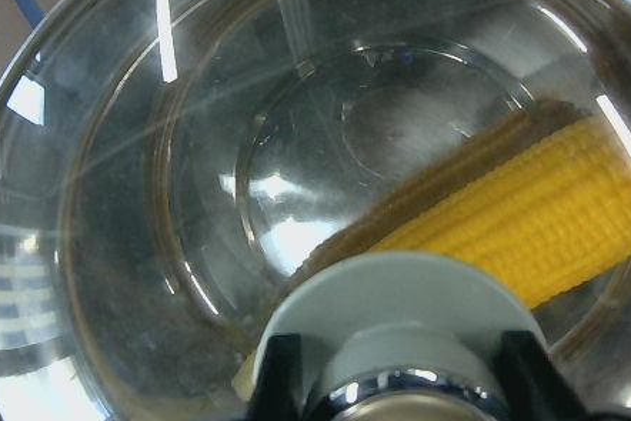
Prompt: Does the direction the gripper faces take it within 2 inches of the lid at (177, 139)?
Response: no

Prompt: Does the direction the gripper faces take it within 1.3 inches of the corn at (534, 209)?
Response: no

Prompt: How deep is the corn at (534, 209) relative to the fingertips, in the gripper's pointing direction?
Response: around 6.6 centimetres

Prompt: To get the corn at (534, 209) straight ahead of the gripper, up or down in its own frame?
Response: up

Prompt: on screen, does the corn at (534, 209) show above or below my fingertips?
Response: above

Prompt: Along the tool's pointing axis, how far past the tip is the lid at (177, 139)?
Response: around 9.3 centimetres

